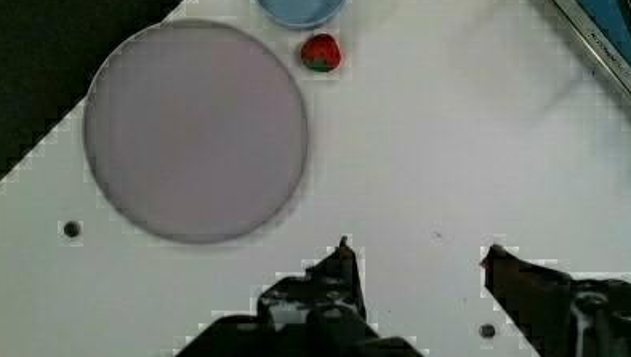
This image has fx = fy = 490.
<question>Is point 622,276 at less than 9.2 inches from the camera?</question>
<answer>no</answer>
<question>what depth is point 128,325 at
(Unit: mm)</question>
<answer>555 millimeters</answer>
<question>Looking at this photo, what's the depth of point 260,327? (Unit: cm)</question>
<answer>10.6 centimeters</answer>
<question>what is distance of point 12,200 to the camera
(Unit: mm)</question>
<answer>562 millimeters</answer>
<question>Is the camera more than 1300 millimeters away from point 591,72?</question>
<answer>no</answer>
